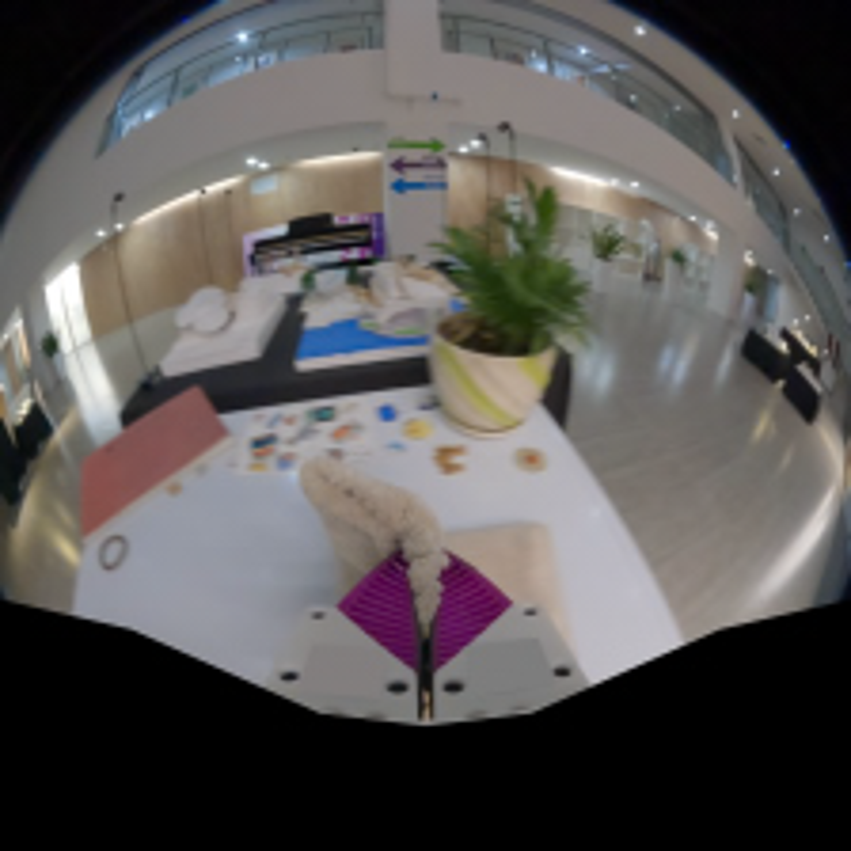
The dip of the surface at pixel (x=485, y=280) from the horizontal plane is 69 deg.
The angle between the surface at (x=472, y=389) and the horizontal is 85 deg.
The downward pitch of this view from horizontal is 39 deg.
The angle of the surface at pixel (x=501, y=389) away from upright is 4 deg.
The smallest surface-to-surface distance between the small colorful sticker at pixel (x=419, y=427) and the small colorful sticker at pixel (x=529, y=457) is 131 mm.
